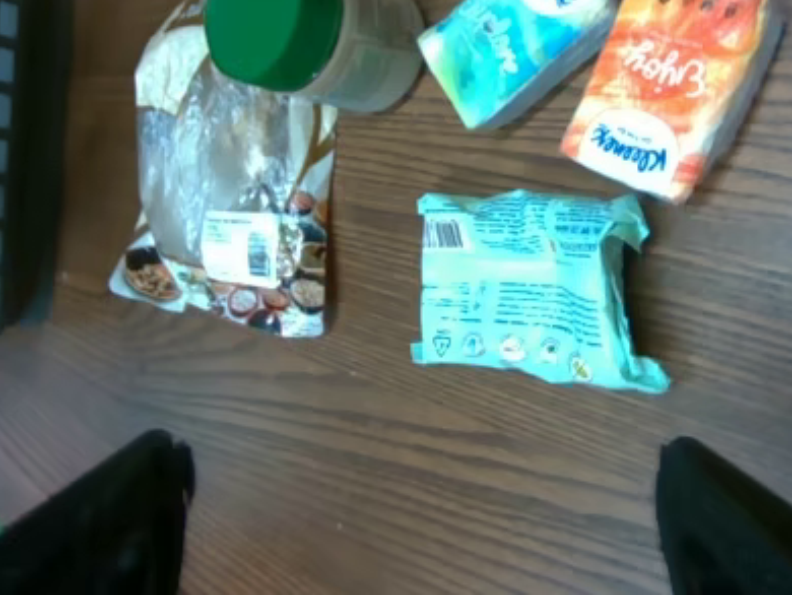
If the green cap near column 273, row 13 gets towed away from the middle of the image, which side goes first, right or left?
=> left
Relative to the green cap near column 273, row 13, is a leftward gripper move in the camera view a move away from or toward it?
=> toward
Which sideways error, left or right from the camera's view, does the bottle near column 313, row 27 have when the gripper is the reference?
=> left
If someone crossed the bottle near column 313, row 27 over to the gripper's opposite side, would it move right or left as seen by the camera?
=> right
